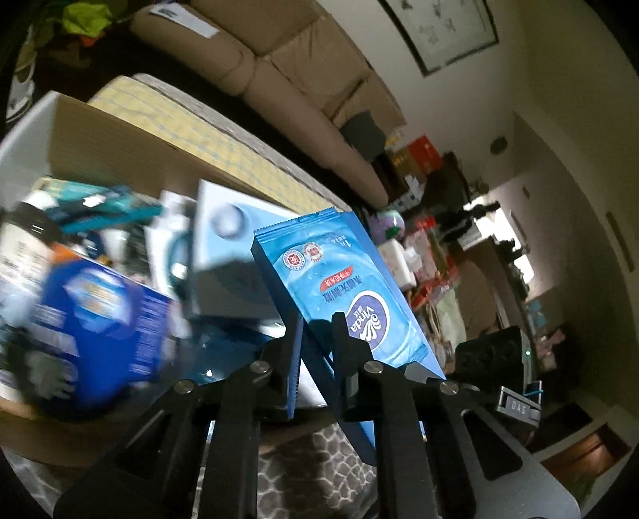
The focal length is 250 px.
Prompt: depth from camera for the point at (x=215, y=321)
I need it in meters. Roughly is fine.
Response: Around 0.18 m.

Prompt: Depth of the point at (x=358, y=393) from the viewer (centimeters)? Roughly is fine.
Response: 7 cm from the camera.

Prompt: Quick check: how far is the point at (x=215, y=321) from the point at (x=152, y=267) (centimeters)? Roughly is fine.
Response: I get 7 cm.

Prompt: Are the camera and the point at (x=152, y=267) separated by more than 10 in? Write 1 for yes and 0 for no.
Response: 0

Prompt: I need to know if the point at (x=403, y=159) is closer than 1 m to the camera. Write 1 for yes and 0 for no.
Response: 0

